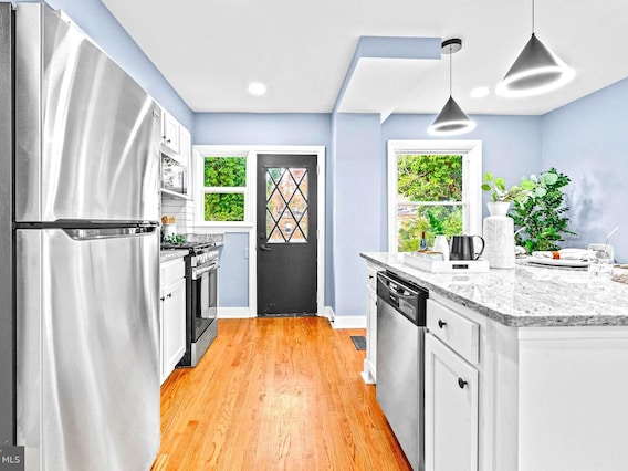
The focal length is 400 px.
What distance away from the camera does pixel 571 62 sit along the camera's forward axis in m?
3.61

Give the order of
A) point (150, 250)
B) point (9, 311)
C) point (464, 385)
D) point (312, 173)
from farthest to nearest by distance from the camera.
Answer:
1. point (312, 173)
2. point (150, 250)
3. point (464, 385)
4. point (9, 311)

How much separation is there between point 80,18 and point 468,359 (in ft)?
8.56

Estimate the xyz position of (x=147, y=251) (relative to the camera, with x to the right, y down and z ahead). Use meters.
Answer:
(-0.68, 0.07, 1.59)

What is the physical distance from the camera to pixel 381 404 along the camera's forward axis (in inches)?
90.5

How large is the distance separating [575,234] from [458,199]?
4.48 feet

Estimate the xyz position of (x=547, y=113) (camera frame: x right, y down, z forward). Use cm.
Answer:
(297, -156, 515)

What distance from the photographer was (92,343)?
3.95 ft

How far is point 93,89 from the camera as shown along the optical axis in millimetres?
1191

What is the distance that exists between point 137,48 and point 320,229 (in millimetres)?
2738

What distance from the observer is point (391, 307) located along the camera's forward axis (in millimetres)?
2039

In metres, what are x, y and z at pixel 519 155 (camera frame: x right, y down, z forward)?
(2.66, -1.04, 5.25)

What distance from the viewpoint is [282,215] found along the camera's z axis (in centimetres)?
500

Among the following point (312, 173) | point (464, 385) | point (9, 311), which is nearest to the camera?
point (9, 311)

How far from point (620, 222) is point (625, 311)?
391 cm

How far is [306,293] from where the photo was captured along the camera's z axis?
5011mm

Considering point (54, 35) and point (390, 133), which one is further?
point (390, 133)

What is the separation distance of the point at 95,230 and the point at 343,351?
2812 mm

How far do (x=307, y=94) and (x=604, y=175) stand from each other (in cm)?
327

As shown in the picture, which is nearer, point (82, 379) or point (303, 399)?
point (82, 379)

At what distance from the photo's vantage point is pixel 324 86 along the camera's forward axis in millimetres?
4029

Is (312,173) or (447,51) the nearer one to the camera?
(447,51)

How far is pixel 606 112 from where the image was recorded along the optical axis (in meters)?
4.27
